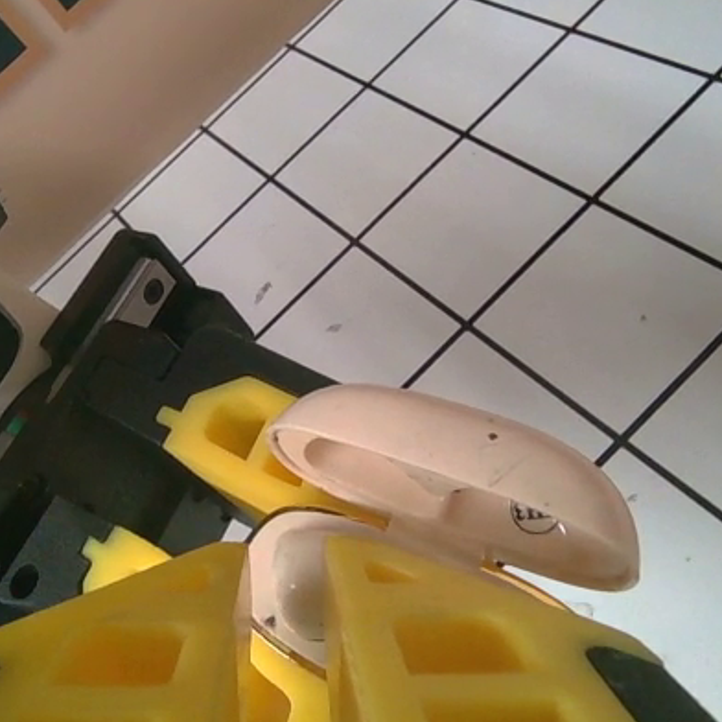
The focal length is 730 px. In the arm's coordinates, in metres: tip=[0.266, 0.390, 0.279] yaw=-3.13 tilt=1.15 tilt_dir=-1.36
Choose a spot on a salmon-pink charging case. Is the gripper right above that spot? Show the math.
Salmon-pink charging case: pixel (520, 485)
Going straight down, the gripper lands: below the image
Offset right in the image ≈ 0.031 m
Offset up in the image ≈ 0.008 m
Image right, in the arm's axes = (cos(yaw), sin(yaw)) = (cos(-3.13), sin(-3.13)) = (-1.000, -0.012)
Image up, in the arm's axes = (-sin(yaw), cos(yaw)) = (0.012, -1.000)
Move = offset right × image right + offset up × image up = 0.031 × (-1.000, -0.012) + 0.008 × (0.012, -1.000) = (-0.031, -0.008) m
Target = tip + move = (0.266, 0.390) + (-0.031, -0.008) = (0.235, 0.382) m
Distance to move = √((-0.031)² + (-0.008)²) = 0.032 m
Lined up (within 0.02 m)? 0.032 ≥ 0.02, so no
